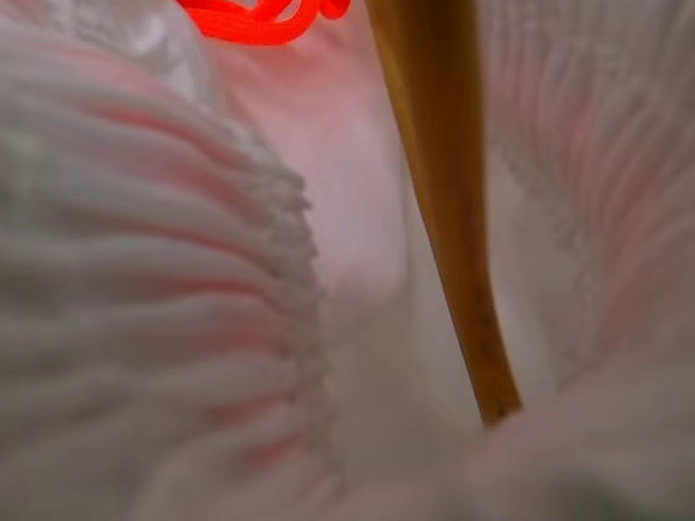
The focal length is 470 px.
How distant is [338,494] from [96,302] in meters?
0.08

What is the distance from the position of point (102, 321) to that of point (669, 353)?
0.455 ft

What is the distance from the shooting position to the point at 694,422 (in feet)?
0.29

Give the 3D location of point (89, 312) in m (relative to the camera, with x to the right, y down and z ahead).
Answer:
(-0.069, 0.014, 0.124)

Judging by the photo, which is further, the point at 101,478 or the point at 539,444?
the point at 539,444

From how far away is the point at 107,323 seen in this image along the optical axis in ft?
0.41

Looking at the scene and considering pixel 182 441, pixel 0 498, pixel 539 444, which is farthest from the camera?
pixel 539 444

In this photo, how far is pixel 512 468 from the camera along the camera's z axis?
0.10 metres

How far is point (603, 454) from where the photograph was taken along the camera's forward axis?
0.302ft

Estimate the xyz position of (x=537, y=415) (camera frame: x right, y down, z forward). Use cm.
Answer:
(4.3, 3.5, 10.9)

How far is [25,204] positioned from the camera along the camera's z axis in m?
0.12

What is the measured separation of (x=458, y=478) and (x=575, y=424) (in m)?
0.03

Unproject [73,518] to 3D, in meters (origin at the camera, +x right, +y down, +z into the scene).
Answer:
(-0.031, 0.029, 0.052)

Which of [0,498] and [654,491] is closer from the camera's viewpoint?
[0,498]

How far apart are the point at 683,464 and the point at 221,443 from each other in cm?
8.0

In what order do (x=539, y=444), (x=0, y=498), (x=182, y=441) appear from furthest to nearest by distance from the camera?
1. (x=539, y=444)
2. (x=182, y=441)
3. (x=0, y=498)

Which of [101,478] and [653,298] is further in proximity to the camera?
[653,298]

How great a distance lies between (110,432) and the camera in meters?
0.06

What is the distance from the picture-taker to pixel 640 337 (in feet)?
0.38

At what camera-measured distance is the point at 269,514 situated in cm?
11.5

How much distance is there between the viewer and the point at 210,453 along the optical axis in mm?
70

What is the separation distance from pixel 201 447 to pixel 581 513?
6.8 centimetres

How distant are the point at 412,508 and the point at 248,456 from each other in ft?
0.12
